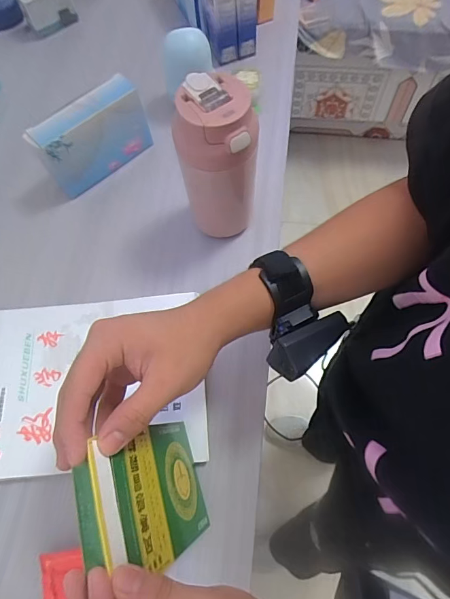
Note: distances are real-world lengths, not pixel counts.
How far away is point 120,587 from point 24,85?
31.73 inches

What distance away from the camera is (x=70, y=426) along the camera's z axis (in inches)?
9.02

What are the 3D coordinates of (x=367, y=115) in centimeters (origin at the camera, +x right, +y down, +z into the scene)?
(53.7, -69.4, 145.7)

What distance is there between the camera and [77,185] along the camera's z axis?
1.649 feet

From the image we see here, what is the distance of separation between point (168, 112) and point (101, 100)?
13.1 cm

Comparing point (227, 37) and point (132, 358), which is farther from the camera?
point (227, 37)

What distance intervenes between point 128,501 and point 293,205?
1532 millimetres

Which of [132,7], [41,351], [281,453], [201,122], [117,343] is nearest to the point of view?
[117,343]

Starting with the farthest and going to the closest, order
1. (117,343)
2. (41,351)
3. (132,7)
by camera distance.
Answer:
1. (132,7)
2. (41,351)
3. (117,343)

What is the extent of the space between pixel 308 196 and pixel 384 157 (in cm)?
37.9

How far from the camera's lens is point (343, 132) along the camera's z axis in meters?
1.69

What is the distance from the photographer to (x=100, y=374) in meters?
0.24

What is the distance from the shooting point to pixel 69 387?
0.23 meters

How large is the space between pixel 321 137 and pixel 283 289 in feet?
5.17

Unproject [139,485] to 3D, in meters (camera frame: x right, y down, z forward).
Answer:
(-0.059, 0.127, 0.264)

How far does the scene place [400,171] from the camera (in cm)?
167.5

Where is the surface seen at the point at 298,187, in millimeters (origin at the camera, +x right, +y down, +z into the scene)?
(311, -474, 1628)

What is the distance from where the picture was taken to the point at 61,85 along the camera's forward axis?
72.2cm

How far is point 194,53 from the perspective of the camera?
20.02 inches

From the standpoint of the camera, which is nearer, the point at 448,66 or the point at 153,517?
the point at 153,517

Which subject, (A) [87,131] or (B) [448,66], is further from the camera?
(B) [448,66]

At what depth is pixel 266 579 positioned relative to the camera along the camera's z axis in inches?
39.94

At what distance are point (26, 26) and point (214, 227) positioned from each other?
50.6 cm
